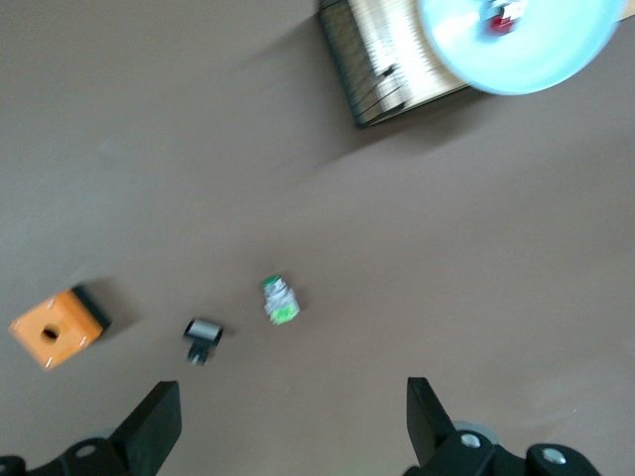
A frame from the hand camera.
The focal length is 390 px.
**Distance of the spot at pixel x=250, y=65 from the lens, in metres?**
That's 0.508 metres.

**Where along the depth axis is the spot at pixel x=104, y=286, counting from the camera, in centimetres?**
56.2 centimetres from the camera.

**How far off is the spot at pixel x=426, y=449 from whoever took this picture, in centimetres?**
Somewhere near 12.2 centimetres.

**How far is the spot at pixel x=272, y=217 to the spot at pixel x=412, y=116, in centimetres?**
Approximately 24.1 centimetres.

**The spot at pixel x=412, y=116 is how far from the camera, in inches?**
That's 20.9 inches.

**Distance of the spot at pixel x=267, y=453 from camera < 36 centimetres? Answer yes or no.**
no

